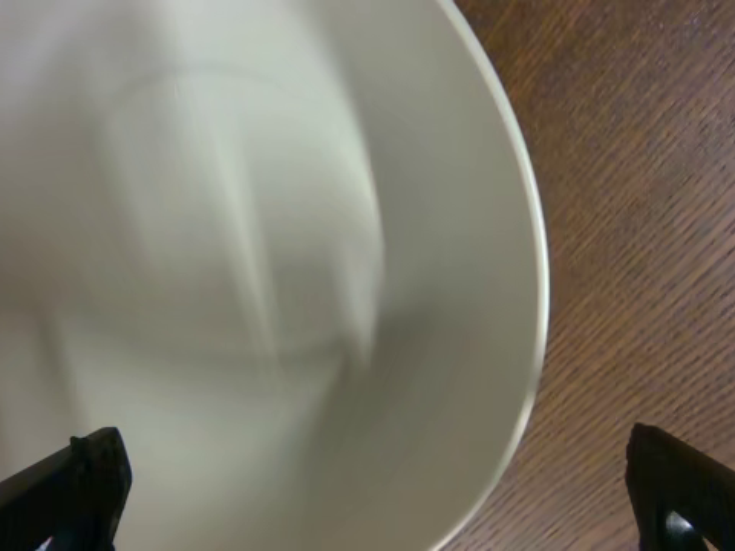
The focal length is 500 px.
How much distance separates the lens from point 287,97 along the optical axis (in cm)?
14.6

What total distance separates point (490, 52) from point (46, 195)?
0.148m

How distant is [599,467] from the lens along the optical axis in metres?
0.157

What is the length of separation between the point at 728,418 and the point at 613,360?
0.036 m

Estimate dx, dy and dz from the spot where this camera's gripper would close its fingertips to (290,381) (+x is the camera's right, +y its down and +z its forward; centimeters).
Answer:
(-2.6, 0.2, 7.8)

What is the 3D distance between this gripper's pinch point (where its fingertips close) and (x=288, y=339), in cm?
7.9

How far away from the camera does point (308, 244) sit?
0.157 meters

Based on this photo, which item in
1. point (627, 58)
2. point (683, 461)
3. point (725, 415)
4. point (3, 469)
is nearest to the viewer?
point (683, 461)

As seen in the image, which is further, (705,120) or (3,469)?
(3,469)

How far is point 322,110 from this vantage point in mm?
144

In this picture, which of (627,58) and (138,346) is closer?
(627,58)

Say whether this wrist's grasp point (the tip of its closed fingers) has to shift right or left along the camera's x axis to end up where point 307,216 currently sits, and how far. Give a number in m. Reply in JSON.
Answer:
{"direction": "left", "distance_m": 0.018}

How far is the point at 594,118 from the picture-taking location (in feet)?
0.412

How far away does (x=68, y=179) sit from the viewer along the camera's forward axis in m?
0.164

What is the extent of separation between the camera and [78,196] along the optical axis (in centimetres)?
16.7

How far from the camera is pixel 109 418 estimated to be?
0.185 metres

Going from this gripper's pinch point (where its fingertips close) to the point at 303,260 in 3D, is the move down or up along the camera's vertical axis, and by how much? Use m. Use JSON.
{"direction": "up", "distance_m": 0.039}

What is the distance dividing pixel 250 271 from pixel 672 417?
137mm

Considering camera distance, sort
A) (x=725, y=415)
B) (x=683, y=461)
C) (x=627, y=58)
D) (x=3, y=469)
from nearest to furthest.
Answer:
1. (x=683, y=461)
2. (x=627, y=58)
3. (x=725, y=415)
4. (x=3, y=469)

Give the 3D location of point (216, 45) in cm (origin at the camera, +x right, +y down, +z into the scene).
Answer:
(-4.4, -6.7, 14.4)

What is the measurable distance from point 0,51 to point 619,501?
0.233m

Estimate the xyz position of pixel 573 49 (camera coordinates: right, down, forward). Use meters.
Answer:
(0.051, -0.056, 0.122)

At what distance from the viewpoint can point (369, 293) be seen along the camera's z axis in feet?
0.511

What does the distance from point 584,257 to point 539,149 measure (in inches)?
1.28

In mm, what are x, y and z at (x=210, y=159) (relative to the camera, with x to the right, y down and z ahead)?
(-50, -37, 158)

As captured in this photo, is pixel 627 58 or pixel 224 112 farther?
pixel 224 112

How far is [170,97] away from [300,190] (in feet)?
0.164
